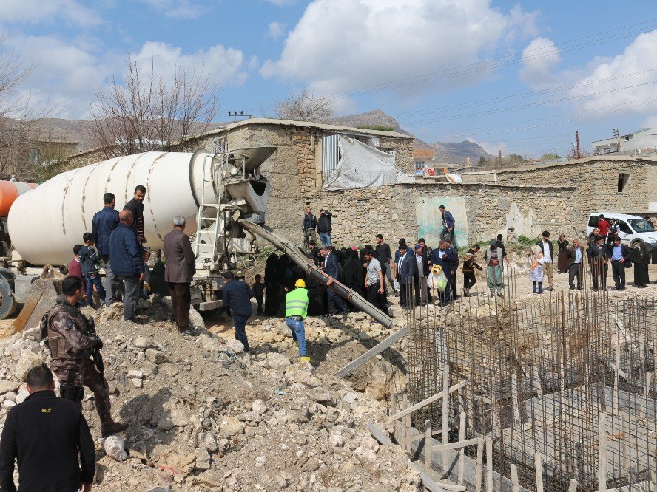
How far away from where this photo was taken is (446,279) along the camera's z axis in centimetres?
1139

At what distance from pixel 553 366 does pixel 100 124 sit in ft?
56.5

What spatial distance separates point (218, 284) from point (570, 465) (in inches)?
230

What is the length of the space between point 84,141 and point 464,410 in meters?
36.5

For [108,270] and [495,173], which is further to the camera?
[495,173]

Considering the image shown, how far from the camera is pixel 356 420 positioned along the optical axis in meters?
6.57

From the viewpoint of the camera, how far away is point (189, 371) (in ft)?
20.7

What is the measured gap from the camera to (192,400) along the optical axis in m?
5.86

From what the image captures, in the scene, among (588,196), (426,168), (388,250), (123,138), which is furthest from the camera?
(426,168)

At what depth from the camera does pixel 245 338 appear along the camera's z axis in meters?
8.09

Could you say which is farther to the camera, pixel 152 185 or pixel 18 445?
pixel 152 185

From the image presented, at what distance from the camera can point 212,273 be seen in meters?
9.06

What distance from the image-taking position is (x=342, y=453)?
5929mm

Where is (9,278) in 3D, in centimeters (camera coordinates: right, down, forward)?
(-624, 63, 1033)

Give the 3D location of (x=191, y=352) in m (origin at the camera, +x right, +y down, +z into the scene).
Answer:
(-1.73, 1.35, 6.76)

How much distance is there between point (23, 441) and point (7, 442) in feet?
0.31

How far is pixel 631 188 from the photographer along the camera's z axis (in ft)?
78.8

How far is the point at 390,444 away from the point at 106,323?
12.7ft

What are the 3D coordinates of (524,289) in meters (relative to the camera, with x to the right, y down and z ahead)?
(5.18, 1.16, 14.31)

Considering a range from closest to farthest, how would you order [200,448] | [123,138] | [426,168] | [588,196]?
[200,448]
[123,138]
[588,196]
[426,168]

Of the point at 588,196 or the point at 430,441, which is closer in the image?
the point at 430,441

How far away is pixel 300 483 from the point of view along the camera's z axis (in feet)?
17.8

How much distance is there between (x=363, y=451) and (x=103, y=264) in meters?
4.88
